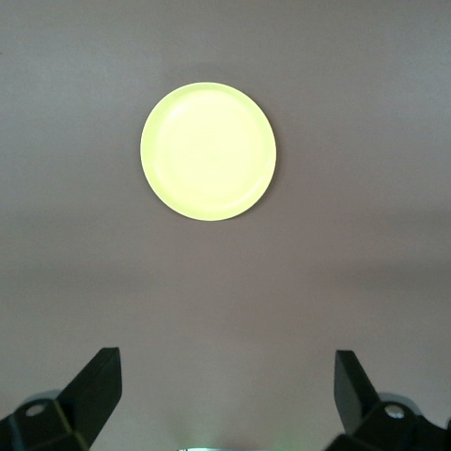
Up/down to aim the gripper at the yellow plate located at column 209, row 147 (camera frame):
up
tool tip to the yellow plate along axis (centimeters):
35.5
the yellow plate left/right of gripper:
left
